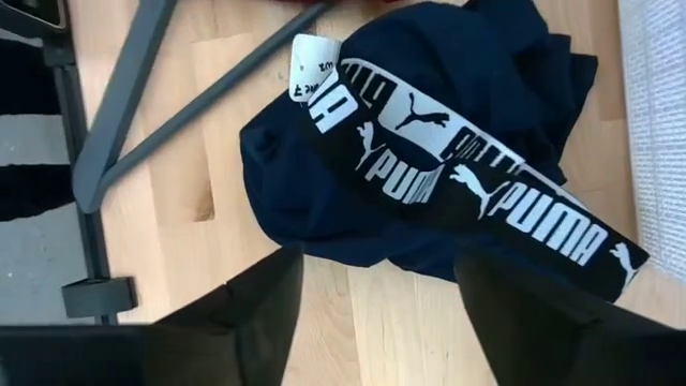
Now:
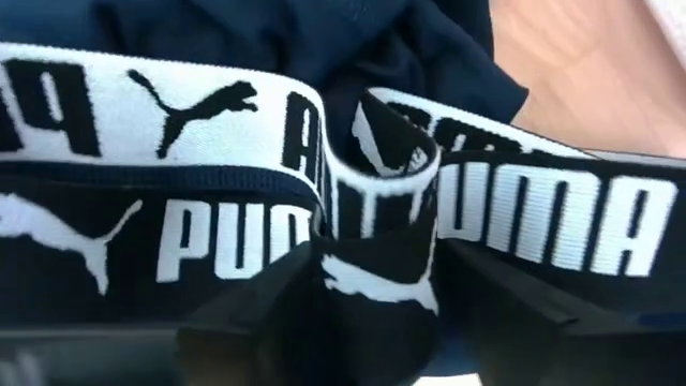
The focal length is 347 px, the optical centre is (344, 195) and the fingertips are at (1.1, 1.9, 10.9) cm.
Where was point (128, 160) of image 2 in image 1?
[385, 125]
